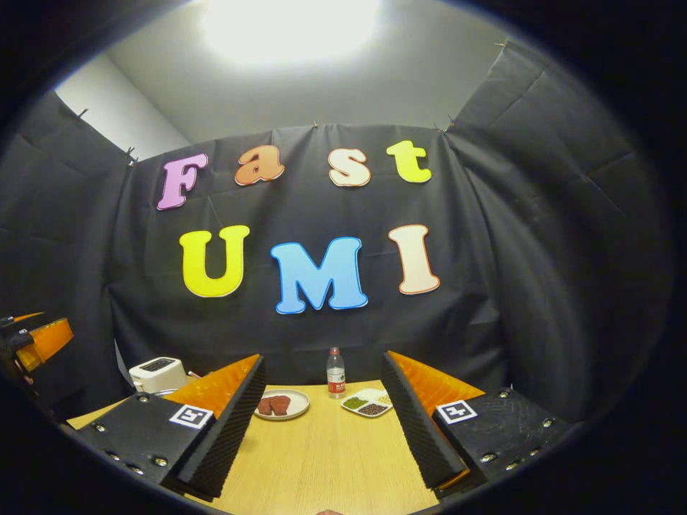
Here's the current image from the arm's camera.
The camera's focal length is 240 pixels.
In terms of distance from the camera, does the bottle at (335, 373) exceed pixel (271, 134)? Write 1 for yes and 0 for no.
0
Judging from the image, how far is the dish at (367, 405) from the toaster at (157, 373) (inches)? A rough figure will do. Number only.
26
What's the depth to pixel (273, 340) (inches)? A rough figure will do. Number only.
32
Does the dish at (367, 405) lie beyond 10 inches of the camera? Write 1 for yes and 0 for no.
1
